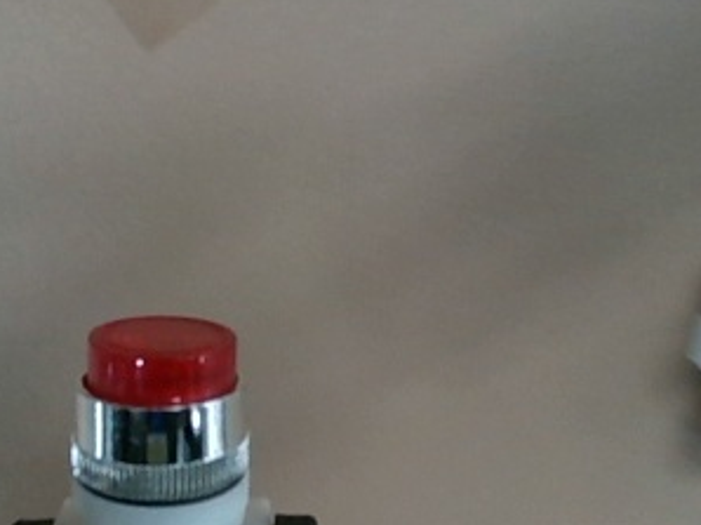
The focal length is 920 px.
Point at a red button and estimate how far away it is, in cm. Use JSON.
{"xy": [149, 361], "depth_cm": 14.2}
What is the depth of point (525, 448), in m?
0.280
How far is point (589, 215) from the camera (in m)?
0.259
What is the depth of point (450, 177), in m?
0.257
